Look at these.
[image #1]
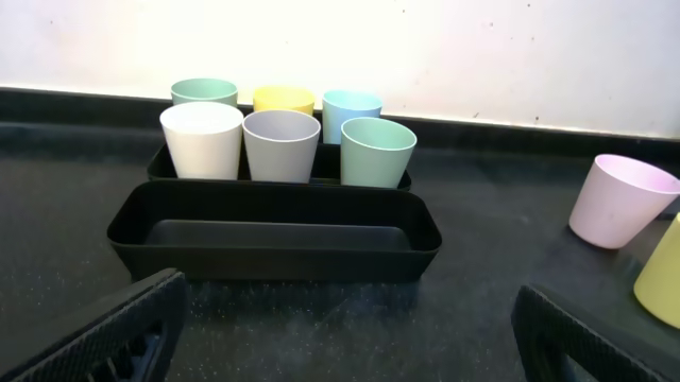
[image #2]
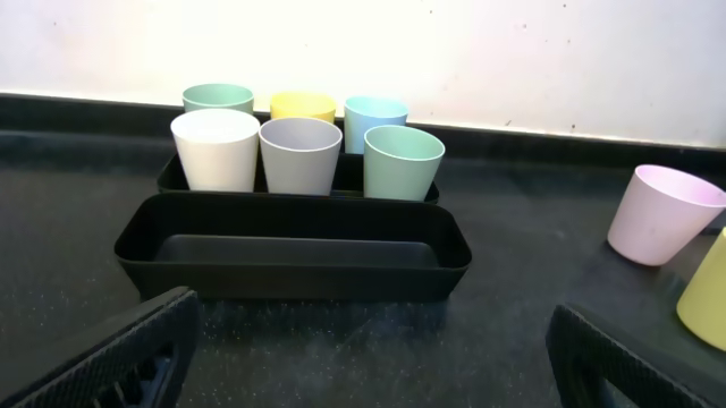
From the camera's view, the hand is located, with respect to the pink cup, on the left.
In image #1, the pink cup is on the right.
